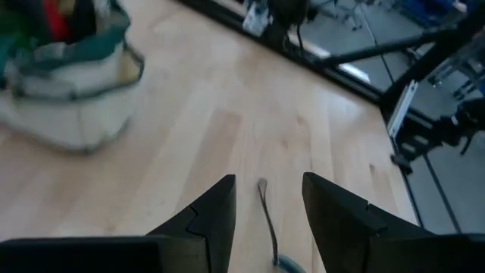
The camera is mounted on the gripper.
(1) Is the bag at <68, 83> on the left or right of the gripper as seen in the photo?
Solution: left
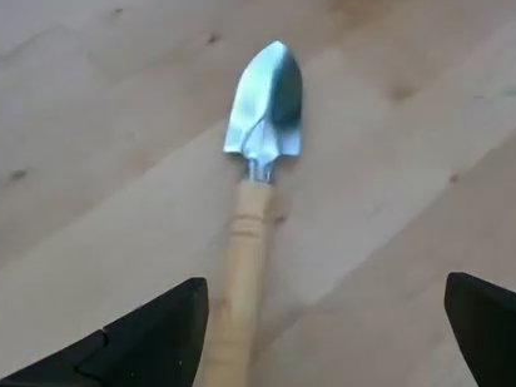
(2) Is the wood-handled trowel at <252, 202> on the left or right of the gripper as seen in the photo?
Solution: left
